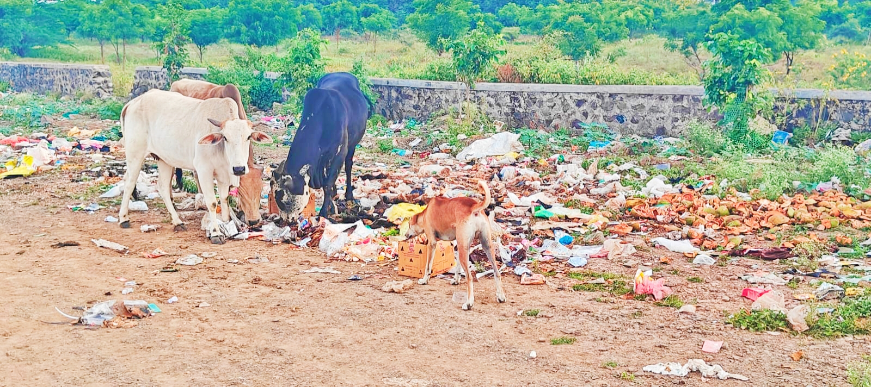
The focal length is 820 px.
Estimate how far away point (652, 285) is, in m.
6.11
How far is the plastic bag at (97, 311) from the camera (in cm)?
568.0
